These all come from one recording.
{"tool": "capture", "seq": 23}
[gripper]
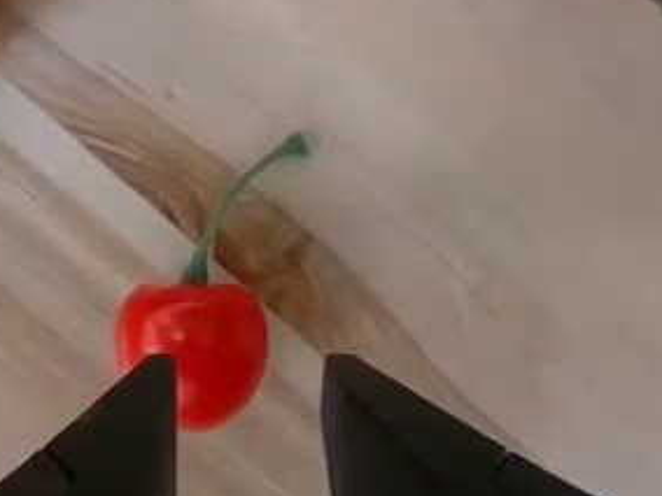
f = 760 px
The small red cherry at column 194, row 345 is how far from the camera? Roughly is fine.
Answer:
It's about 12 cm away.
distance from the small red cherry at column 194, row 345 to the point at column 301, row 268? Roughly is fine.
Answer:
About 3 cm apart.
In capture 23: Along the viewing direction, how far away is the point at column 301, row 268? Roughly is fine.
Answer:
I'd estimate 14 cm.
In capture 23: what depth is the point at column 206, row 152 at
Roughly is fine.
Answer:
14 cm or so.
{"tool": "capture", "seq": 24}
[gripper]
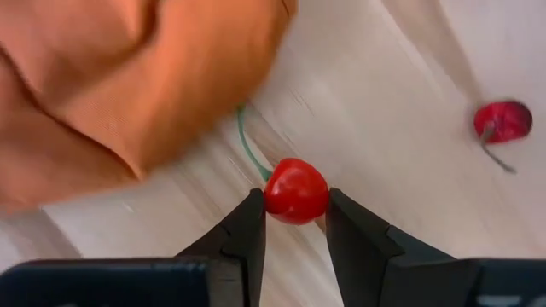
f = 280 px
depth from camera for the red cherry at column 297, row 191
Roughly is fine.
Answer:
About 10 cm.
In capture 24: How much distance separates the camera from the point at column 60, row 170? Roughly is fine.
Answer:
Its depth is about 10 cm.
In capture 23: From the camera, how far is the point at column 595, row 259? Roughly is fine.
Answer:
It's about 15 cm away.
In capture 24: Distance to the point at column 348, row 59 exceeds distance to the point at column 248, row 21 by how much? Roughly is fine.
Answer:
4 cm behind.
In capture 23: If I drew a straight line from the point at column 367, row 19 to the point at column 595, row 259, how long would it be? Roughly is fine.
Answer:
It's about 6 cm.
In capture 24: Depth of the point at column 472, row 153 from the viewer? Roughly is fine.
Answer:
15 cm from the camera.
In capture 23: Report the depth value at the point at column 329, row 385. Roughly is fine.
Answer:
It's about 10 cm away.
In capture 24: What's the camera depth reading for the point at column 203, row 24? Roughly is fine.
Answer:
10 cm, roughly.
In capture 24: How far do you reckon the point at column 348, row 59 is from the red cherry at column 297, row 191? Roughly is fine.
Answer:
The distance is about 8 cm.
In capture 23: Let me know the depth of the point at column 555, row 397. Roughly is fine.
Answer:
The depth is 15 cm.
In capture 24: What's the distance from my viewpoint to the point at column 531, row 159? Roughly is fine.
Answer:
Around 15 cm.
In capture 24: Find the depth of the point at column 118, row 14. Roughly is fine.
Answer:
Around 10 cm.
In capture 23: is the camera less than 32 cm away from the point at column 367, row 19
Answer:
Yes.
